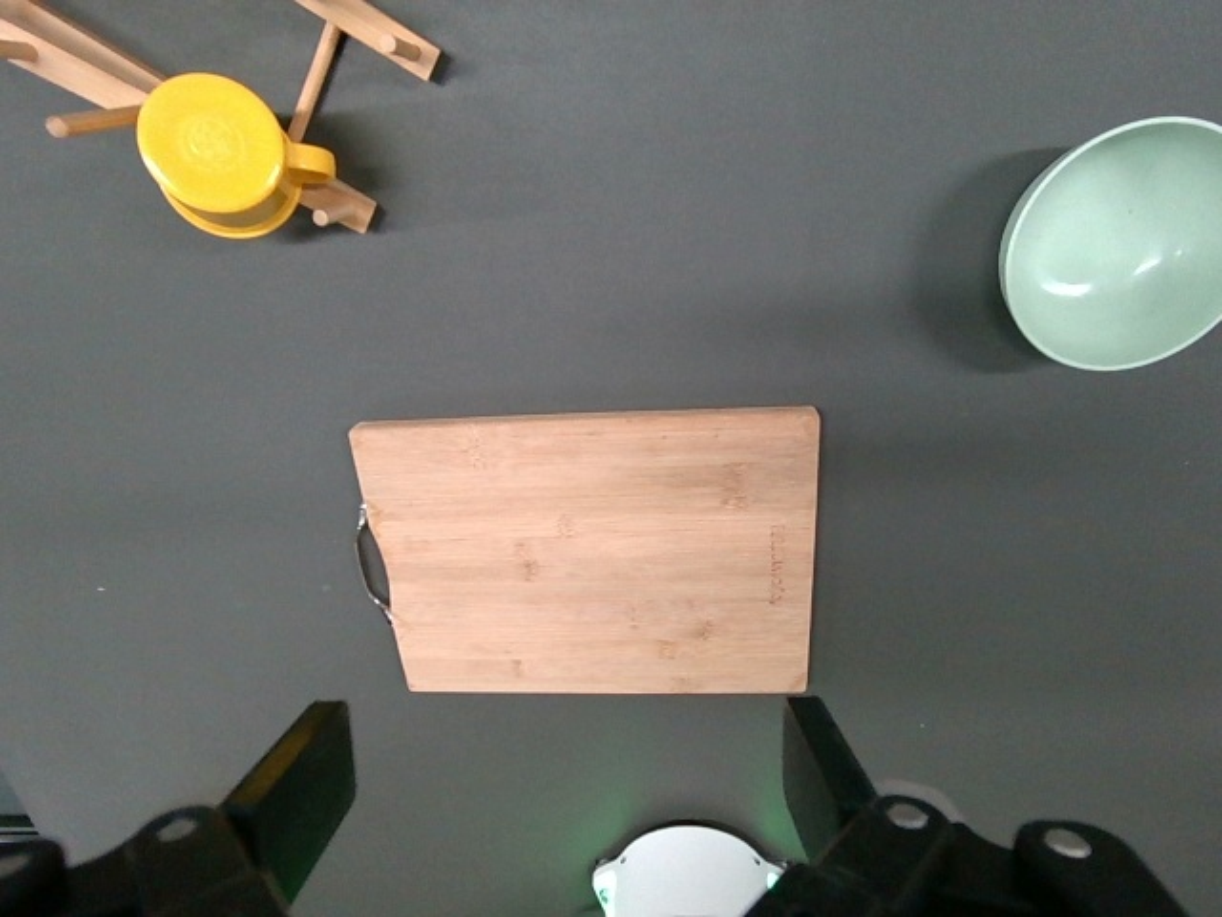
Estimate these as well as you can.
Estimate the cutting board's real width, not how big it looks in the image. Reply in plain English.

I'd estimate 32.4cm.

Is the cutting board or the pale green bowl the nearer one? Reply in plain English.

The pale green bowl is nearer the lens.

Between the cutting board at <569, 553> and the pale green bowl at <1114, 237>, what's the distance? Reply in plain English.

Close to 40.5cm.

